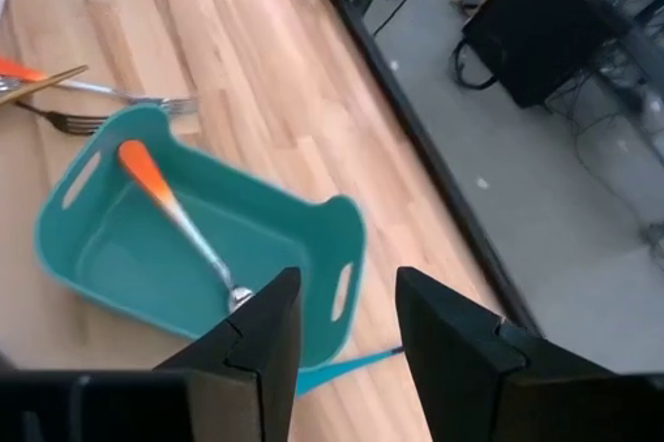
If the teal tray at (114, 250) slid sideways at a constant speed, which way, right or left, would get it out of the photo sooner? left
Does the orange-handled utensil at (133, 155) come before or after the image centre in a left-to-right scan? before
